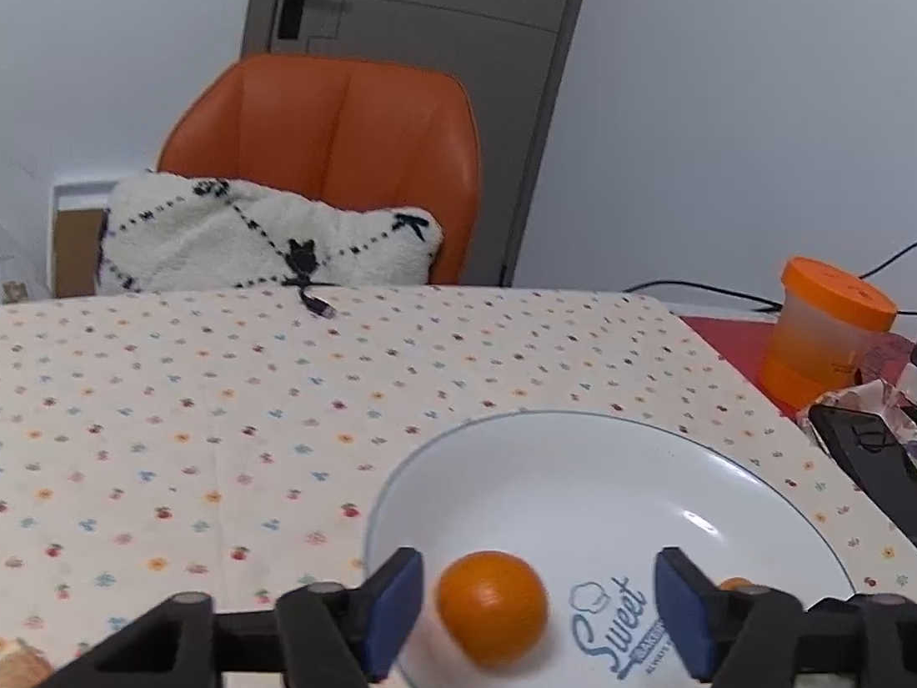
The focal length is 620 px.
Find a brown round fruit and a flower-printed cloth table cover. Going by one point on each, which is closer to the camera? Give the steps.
Brown round fruit: at (489, 595), depth: about 19.9 cm
Flower-printed cloth table cover: at (82, 460), depth: about 24.6 cm
Depths: 19.9 < 24.6
Answer: brown round fruit
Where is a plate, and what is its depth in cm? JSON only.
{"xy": [578, 494], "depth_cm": 29.9}
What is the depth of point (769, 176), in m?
1.028
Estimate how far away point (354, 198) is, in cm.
82.9
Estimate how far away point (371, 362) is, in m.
0.384
